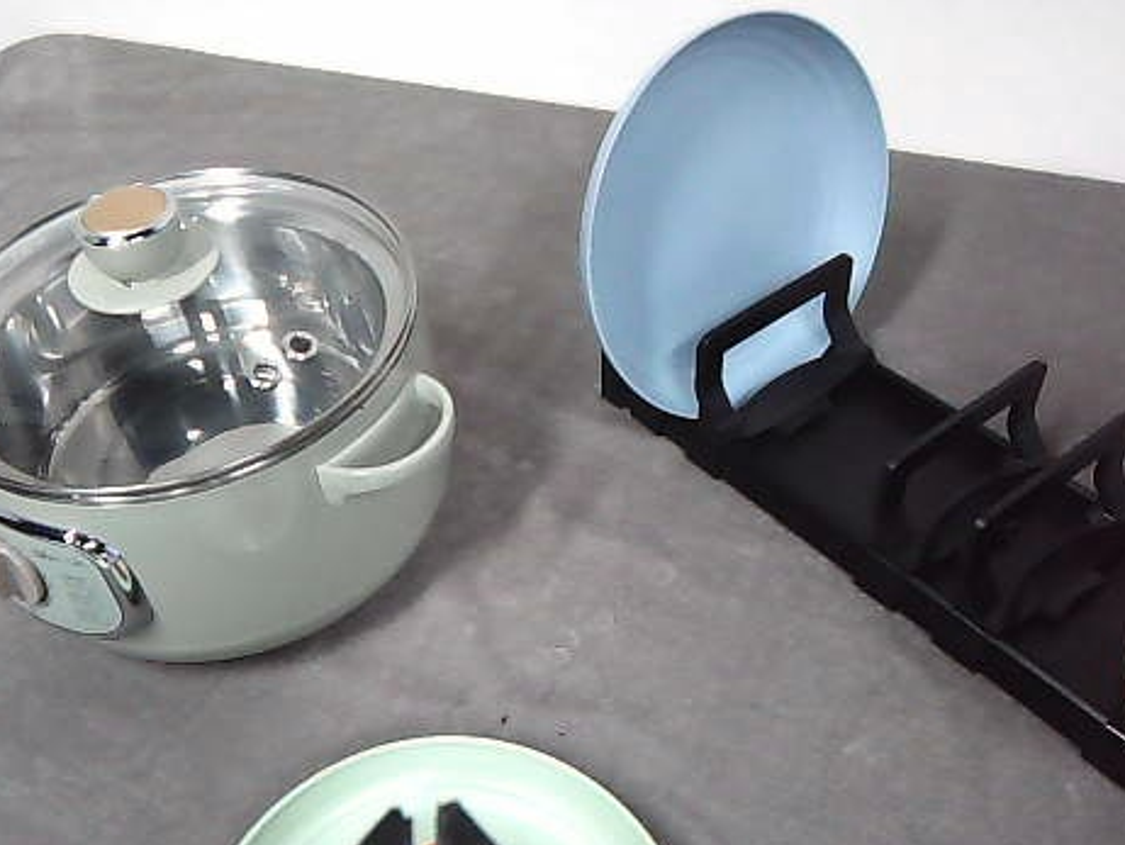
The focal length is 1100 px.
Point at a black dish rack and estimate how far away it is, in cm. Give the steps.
Position in the image: (943, 507)
Edge pixels: (883, 602), (1041, 392)
Size in pixels = sqrt((1041 - 883)^2 + (602 - 392)^2) = 263 px
Real size ≈ 12.6 cm
Distance from the camera = focal length * real size / size in pixels = 1100 * 12.6 / 263 = 52.7 cm
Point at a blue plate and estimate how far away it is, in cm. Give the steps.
Position in the image: (743, 161)
Edge pixels: (590, 301), (875, 98)
Size in pixels = sqrt((875 - 590)^2 + (301 - 98)^2) = 350 px
Real size ≈ 18.8 cm
Distance from the camera = focal length * real size / size in pixels = 1100 * 18.8 / 350 = 59.1 cm
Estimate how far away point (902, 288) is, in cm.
67.5
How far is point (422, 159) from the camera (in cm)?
84.2
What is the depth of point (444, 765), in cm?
48.9
